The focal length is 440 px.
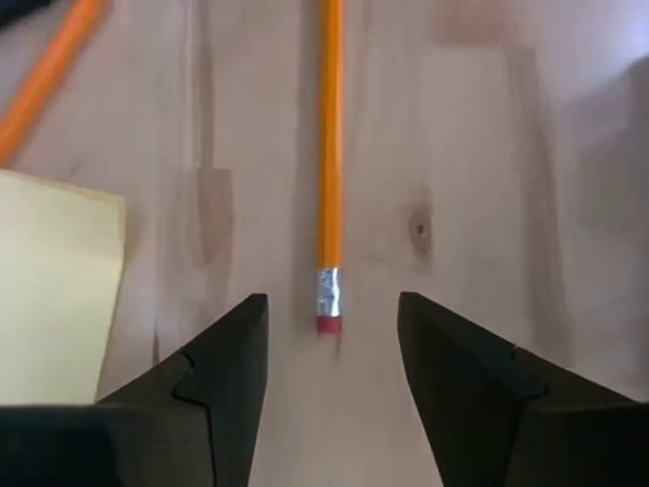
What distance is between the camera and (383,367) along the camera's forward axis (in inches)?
5.30

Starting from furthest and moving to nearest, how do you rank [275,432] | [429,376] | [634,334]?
[634,334] → [275,432] → [429,376]

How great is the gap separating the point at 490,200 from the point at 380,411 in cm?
7.7

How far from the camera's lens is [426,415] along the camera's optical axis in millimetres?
93

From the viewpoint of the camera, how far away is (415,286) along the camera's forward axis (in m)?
0.142

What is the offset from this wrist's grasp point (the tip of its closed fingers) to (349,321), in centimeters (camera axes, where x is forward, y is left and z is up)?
(2.7, -0.3, -0.6)

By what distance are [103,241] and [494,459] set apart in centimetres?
11.3

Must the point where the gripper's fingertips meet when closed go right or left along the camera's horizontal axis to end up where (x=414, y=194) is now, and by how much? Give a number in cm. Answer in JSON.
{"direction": "right", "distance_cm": 2.5}

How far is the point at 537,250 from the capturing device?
0.488 feet

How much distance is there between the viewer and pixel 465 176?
151 mm

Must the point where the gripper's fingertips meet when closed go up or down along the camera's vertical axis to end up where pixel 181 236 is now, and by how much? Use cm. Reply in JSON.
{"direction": "up", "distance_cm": 2.1}

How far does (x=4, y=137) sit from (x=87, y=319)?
0.207 feet

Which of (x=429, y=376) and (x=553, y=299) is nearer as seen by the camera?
(x=429, y=376)

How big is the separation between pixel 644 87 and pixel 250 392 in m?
0.178

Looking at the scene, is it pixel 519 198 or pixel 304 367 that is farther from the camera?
pixel 519 198

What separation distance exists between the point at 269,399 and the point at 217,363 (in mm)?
66

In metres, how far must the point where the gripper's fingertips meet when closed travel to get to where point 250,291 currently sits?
0.038

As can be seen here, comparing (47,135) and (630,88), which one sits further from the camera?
(630,88)

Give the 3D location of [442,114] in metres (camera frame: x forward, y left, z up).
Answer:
(0.155, -0.041, 0.045)

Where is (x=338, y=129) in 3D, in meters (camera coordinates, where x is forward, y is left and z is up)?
(0.149, -0.005, 0.038)

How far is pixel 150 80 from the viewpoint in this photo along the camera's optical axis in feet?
0.481

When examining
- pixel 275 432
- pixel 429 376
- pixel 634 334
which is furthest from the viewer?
pixel 634 334

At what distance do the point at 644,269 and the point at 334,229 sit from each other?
10.5 cm

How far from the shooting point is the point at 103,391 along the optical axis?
4.83 inches

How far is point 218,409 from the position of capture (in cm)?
6.0

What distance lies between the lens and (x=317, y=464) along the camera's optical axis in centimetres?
12.6

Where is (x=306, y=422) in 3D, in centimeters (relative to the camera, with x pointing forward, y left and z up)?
(12.8, 0.5, -5.2)
